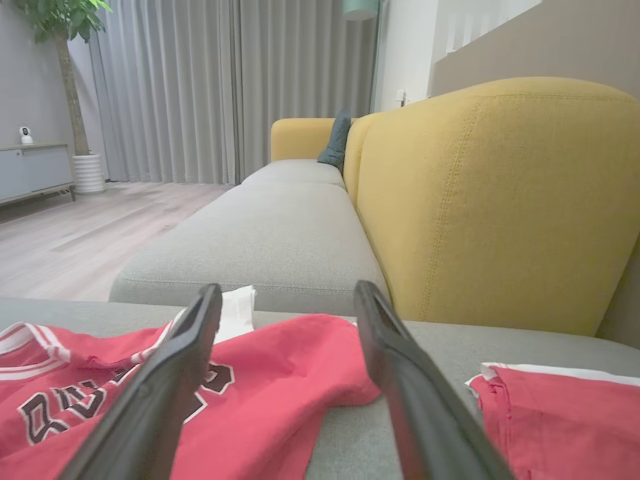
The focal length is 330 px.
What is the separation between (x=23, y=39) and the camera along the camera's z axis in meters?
2.512

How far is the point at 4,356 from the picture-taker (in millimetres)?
254

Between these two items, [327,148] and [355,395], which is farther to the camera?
[327,148]

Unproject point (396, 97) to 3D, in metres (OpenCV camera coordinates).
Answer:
(0.506, -0.956, 2.357)

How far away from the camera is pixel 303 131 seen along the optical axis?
2723 millimetres

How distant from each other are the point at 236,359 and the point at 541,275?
0.461 metres

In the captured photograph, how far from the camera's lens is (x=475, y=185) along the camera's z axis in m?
0.483

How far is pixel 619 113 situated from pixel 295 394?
541 millimetres

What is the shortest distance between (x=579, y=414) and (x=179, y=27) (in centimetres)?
413.9

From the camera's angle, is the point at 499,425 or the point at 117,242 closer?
the point at 499,425

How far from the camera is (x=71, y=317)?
38.7 centimetres

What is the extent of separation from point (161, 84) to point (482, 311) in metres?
3.929

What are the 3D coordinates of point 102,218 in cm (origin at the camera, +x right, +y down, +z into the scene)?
(-154.9, -16.1, 219.8)

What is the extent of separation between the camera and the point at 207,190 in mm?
3293

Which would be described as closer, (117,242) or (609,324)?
(609,324)

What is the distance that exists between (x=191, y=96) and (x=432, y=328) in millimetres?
3786

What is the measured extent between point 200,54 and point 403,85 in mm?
2305

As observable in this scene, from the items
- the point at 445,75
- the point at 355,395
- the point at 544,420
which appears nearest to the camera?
the point at 544,420

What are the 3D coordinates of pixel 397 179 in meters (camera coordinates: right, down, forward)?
(0.162, -0.126, 0.729)

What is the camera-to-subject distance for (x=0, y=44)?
2.299m

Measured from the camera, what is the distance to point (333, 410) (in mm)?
265

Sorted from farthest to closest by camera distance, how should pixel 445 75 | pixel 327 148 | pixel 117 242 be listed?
pixel 327 148 → pixel 117 242 → pixel 445 75

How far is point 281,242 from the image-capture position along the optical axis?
2.366 ft
